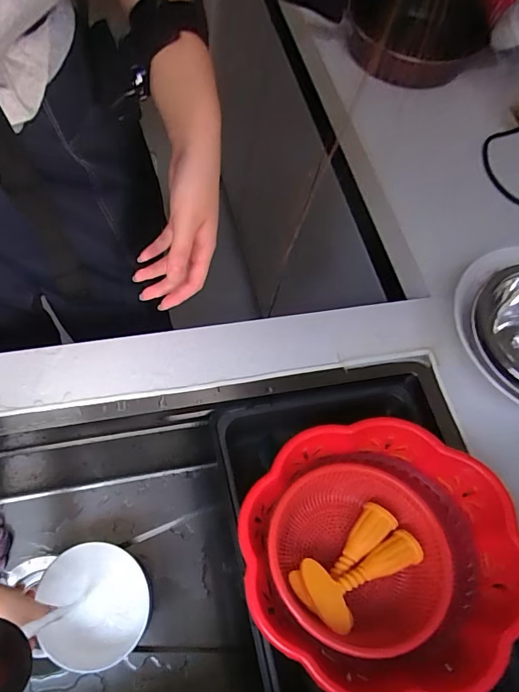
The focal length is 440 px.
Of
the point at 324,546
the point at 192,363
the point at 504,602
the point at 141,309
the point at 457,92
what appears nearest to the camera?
the point at 504,602

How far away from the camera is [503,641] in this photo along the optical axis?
345 mm

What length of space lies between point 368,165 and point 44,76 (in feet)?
1.584

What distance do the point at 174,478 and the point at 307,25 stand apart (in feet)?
2.652

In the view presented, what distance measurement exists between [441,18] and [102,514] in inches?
38.55

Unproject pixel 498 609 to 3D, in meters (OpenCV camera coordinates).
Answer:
(0.207, 0.234, 0.378)

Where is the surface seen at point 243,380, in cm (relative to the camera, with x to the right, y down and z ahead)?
(-2.2, 4.5, 50.9)

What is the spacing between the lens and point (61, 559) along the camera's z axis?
0.492 meters

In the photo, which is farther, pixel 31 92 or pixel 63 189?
pixel 63 189

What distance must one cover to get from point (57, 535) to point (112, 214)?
1.422 ft

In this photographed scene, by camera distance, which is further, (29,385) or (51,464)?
(51,464)

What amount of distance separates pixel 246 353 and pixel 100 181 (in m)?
0.238

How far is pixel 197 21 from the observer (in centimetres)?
37.8

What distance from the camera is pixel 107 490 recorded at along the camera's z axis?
60.1cm

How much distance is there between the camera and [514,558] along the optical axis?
38.7 cm

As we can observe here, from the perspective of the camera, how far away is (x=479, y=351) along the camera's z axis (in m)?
0.502

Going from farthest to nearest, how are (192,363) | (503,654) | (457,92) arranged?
(457,92)
(192,363)
(503,654)

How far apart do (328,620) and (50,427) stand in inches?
13.38

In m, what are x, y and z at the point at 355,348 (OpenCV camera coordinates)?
(0.110, 0.010, 0.546)

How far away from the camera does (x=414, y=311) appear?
593 millimetres

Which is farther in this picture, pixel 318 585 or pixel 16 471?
pixel 16 471

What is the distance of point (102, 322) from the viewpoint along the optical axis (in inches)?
23.85

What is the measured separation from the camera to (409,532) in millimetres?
434
